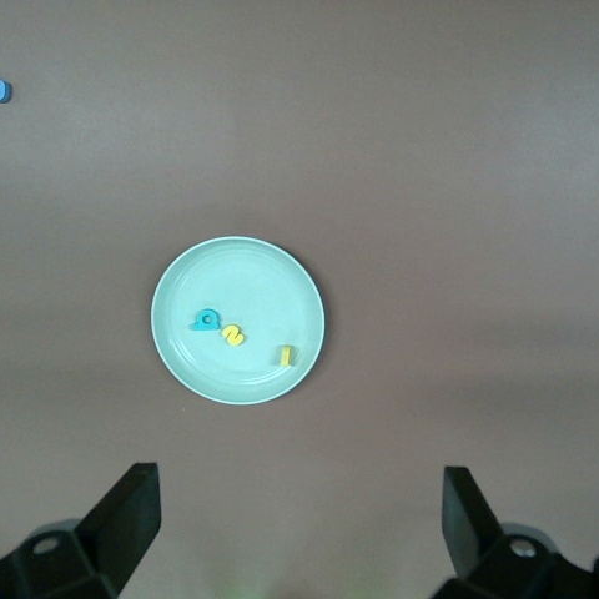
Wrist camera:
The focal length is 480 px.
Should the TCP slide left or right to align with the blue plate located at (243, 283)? left
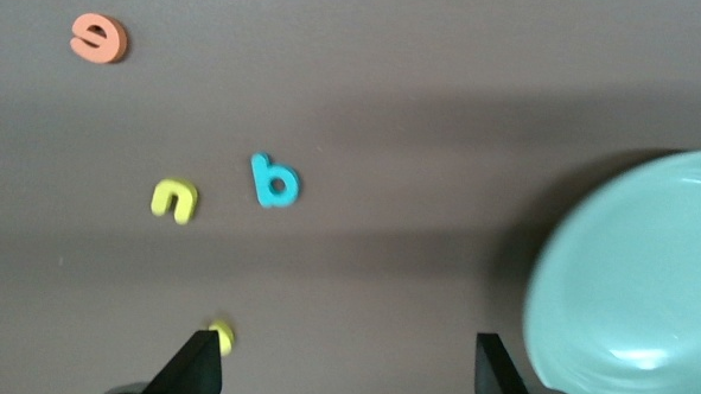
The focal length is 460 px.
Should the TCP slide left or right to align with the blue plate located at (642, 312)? right
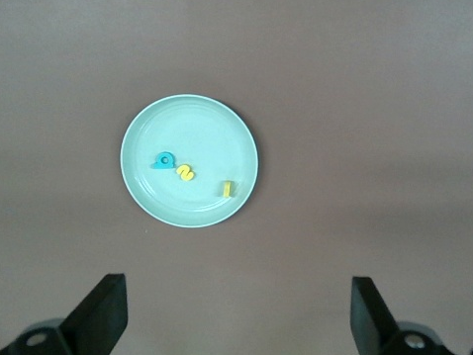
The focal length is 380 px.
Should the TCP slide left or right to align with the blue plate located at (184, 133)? left
